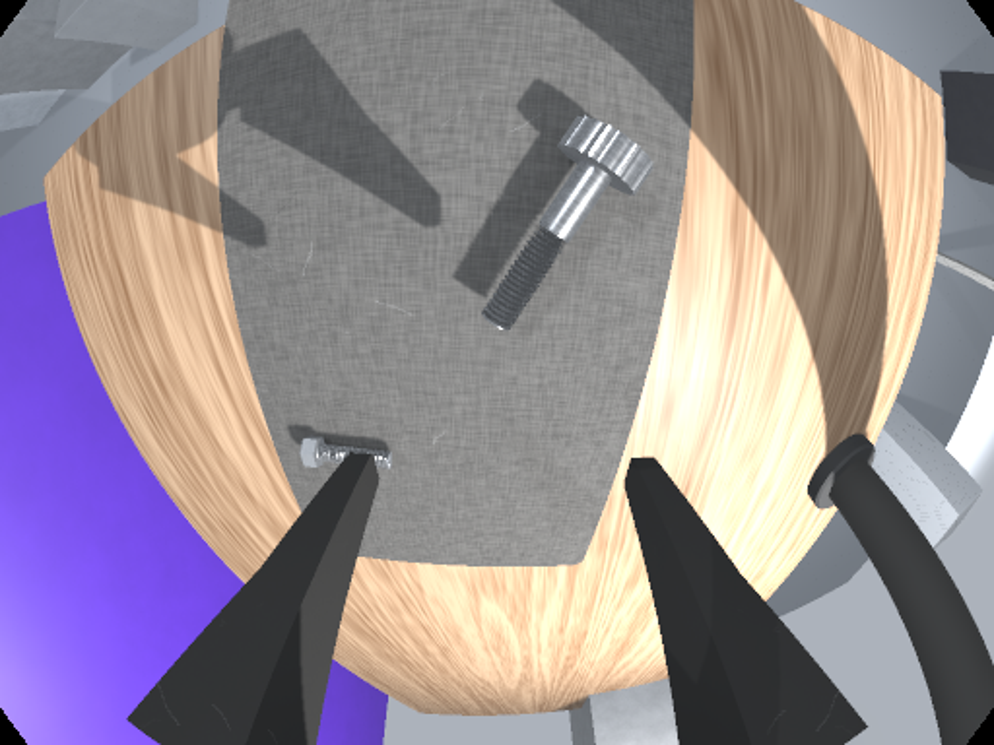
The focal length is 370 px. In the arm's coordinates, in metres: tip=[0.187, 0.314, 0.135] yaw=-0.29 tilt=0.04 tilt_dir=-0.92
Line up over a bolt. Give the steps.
Bolt: at (569, 208)
Going straight down, the gripper lands at: (497, 333)
Error right in the image ≈ 0.028 m
Error up in the image ≈ 0.068 m
Image right, in the arm's axes = (cos(yaw), sin(yaw)) = (cos(-0.29), sin(-0.29)) = (0.958, -0.286)
Image up, in the arm's axes = (-sin(yaw), cos(yaw)) = (0.286, 0.958)
Move = error right * image right + error up * image up = 0.028 * (0.958, -0.286) + 0.068 * (0.286, 0.958) = (0.046, 0.057) m
Target = tip + move = (0.187, 0.314) + (0.046, 0.057) = (0.233, 0.371) m
Distance to move = sqrt(0.046^2 + 0.057^2) = 0.073 m
Lined up before moving (within 0.02 m)? 0.073 >= 0.02, so no
